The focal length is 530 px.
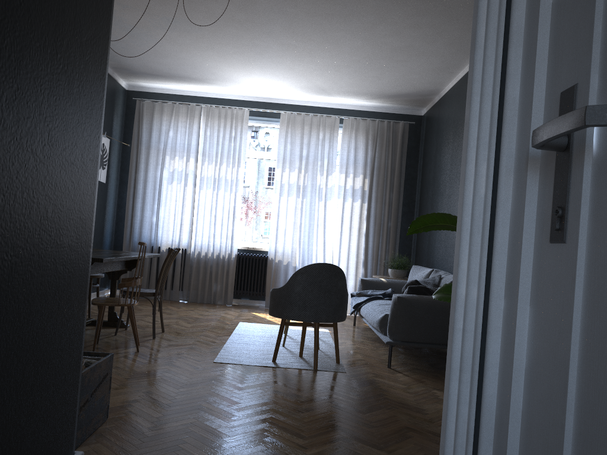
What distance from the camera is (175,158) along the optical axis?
7.41m

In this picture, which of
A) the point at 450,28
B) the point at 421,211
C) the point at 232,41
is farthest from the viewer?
the point at 421,211

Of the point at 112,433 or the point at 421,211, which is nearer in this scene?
the point at 112,433

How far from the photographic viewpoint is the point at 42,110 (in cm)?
153

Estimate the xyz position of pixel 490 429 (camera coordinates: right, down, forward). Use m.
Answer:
(0.29, 0.30, 0.82)

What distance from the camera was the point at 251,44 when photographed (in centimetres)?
556

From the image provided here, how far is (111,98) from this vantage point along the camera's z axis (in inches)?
275

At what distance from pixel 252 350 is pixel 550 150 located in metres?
3.98

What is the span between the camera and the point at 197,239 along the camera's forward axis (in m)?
7.33

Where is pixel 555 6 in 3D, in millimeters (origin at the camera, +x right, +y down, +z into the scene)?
(368, -335, 767)

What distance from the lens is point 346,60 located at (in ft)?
19.1

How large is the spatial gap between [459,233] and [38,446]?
1.53m

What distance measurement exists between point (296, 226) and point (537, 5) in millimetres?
6587

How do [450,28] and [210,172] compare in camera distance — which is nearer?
[450,28]

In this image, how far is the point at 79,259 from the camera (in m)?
1.89

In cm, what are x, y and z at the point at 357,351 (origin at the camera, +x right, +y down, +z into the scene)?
(50, 106, 480)

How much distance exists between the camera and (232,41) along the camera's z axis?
18.1ft

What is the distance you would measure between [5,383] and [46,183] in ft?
1.91

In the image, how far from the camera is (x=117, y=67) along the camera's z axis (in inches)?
264

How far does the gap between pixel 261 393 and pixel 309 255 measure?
4.18m

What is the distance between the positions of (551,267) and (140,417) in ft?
7.90

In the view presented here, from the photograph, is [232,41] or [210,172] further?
[210,172]

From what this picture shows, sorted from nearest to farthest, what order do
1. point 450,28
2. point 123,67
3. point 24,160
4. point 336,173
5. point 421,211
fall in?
point 24,160 → point 450,28 → point 123,67 → point 421,211 → point 336,173
